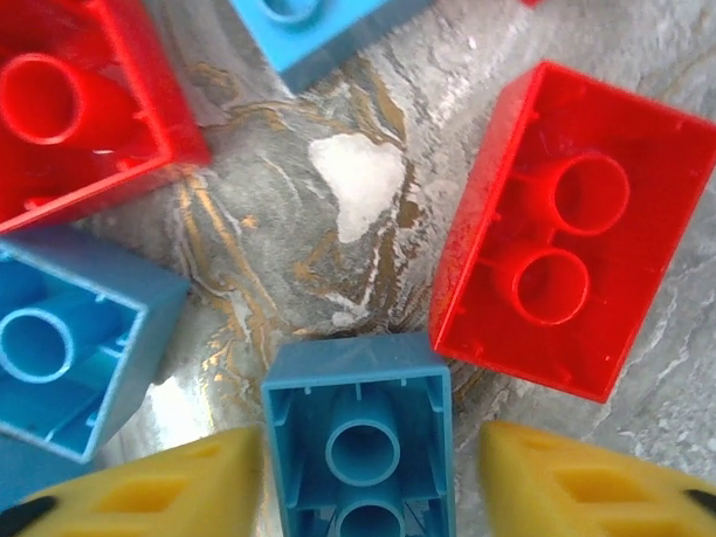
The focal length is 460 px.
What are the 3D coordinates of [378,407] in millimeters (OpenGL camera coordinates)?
(4, -26, -84)

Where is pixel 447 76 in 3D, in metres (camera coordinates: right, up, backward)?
(0.018, 0.038, -0.089)

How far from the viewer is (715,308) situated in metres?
0.098

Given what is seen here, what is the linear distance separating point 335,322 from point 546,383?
0.044 m

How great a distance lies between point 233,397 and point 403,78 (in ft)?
0.250

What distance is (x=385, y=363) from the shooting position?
0.263ft

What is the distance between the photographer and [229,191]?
93 mm

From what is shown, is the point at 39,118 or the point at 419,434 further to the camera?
the point at 419,434

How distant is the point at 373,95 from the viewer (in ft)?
0.295

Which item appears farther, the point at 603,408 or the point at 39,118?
the point at 603,408

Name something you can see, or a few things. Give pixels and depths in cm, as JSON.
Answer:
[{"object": "upside-down light blue brick", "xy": [360, 440], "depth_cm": 8.8}]

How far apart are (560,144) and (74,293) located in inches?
3.71

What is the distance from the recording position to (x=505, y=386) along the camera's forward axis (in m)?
0.101

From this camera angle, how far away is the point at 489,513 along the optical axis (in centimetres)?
8.7

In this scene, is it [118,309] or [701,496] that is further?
[118,309]

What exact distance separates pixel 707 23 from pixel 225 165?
0.098m

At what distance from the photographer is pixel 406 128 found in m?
0.091

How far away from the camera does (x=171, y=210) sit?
94 mm
